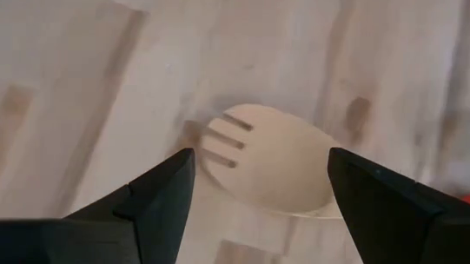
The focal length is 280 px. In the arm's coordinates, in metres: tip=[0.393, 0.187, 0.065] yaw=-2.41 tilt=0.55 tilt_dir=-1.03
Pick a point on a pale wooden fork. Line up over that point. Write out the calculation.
Pale wooden fork: pixel (274, 157)
Going straight down, the gripper lands at: (243, 158)
Gap right in the picture ≈ 0.020 m
Gap up in the picture ≈ 0.001 m
Picture right, in the arm's axes = (cos(yaw), sin(yaw)) = (cos(-2.41), sin(-2.41)) = (-0.744, -0.668)
Picture up, in the arm's axes = (-sin(yaw), cos(yaw)) = (0.668, -0.744)
Move = gap right × picture right + gap up × picture up = 0.020 × (-0.744, -0.668) + 0.001 × (0.668, -0.744) = (-0.014, -0.014) m
New position = tip + move = (0.393, 0.187) + (-0.014, -0.014) = (0.379, 0.173) m
Distance to move = √((-0.014)² + (-0.014)²) = 0.01980 m
Lined up to begin with (within 0.02 m)? 0.01980 < 0.02, so yes
